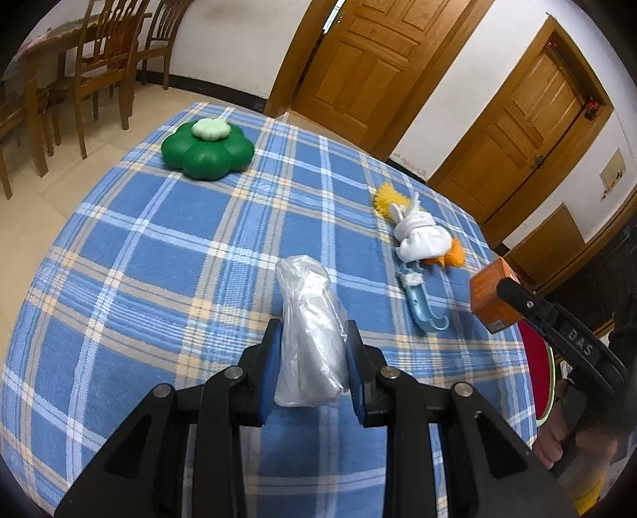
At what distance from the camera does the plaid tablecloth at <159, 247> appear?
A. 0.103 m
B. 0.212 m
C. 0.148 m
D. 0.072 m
C. 0.148 m
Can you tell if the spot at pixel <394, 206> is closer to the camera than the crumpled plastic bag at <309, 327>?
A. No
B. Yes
A. No
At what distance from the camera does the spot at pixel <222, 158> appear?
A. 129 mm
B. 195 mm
B. 195 mm
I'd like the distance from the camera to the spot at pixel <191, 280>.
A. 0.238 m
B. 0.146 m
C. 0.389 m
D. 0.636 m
B. 0.146 m
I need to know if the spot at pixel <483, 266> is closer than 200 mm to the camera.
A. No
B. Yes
A. No
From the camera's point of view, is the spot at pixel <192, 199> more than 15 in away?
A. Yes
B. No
B. No
